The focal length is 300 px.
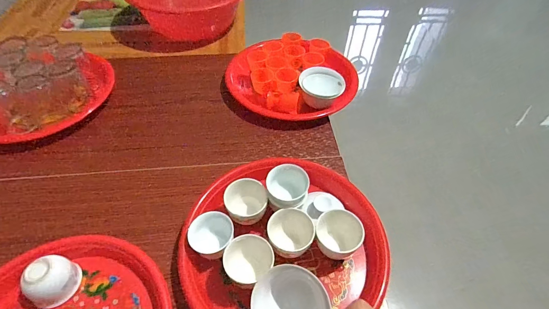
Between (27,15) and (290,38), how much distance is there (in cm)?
78.6

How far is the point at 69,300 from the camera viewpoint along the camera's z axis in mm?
355

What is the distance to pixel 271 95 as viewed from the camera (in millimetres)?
548

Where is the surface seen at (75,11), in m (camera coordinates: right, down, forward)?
(-0.581, -0.417, 0.883)

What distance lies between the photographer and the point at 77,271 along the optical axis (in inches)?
14.46

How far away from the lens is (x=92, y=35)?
0.793 m

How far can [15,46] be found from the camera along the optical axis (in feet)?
1.798

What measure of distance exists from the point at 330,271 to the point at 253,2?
2150mm

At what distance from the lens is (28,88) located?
0.482 m

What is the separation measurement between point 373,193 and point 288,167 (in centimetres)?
71.5

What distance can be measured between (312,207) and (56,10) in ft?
3.193

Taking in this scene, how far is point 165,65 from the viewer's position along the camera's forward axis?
76.4 centimetres

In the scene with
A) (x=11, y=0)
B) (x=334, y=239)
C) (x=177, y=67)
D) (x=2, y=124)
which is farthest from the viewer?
(x=11, y=0)

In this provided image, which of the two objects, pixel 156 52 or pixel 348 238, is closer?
pixel 348 238

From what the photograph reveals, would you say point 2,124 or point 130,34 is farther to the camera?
point 130,34

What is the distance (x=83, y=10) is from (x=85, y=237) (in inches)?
30.94

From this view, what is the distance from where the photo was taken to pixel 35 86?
0.485 meters

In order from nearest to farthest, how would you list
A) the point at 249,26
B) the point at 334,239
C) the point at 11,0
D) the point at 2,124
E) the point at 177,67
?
the point at 334,239 < the point at 2,124 < the point at 177,67 < the point at 11,0 < the point at 249,26

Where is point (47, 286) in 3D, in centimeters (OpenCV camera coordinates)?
(-24.9, 14.5, 33.3)

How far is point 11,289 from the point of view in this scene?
35.5 centimetres

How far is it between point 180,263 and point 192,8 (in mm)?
679

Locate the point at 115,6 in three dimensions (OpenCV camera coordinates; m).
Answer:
(-0.476, -0.445, 0.907)

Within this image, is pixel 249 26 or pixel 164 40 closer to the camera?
pixel 164 40
